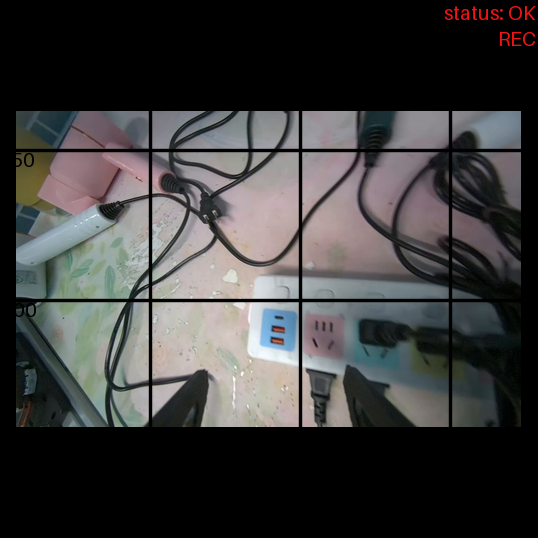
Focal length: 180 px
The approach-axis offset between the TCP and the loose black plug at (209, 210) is one hundred seventy-three millimetres.
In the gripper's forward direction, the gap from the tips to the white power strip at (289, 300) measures eighty-one millimetres.
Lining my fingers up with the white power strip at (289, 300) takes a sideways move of eighteen millimetres right.
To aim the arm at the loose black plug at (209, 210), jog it eighty millimetres left and fifty-four millimetres up.
